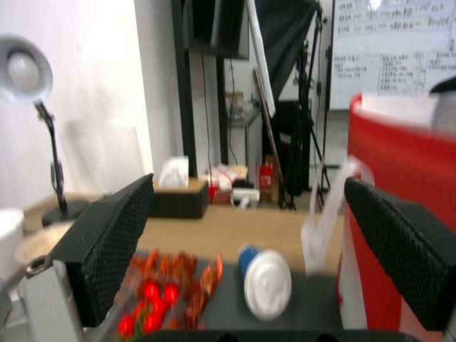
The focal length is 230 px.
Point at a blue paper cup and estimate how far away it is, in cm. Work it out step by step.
Location: (265, 280)
Opposite edges: (243, 286), (291, 277)
Span in pixels = sqrt((291 - 243)**2 + (286 - 277)**2) = 49 px
Physical span ~ 8.8 cm
Depth = focal length * physical span / span in pixels = 230 * 8.8 / 49 = 41.3 cm
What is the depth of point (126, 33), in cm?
75.1
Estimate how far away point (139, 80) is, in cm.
77.8
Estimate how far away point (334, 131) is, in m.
2.669
